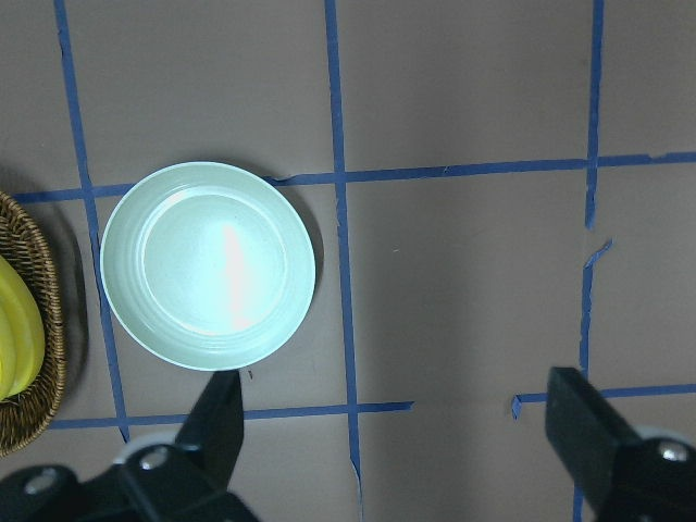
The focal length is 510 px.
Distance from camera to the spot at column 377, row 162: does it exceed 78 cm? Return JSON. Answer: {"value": false}
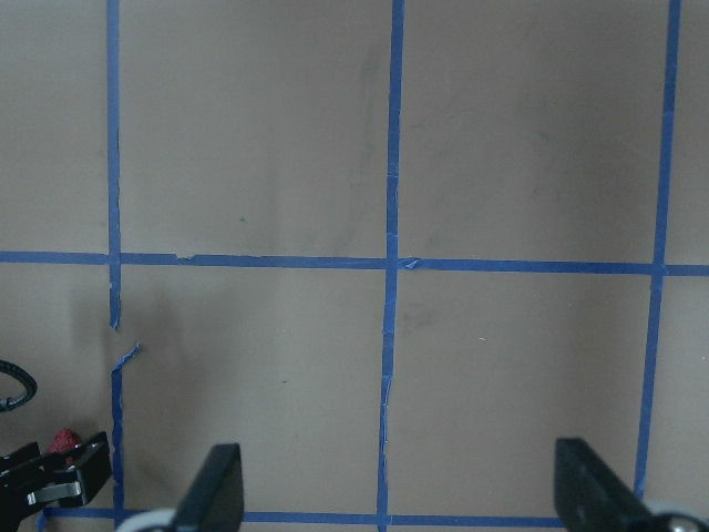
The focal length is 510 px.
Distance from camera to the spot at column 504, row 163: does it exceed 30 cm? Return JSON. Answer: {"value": true}
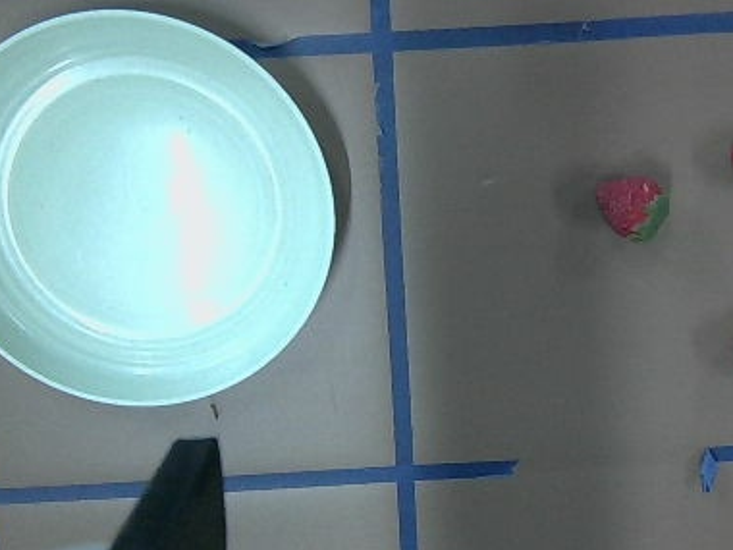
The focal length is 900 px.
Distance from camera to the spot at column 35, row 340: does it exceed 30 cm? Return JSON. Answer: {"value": true}
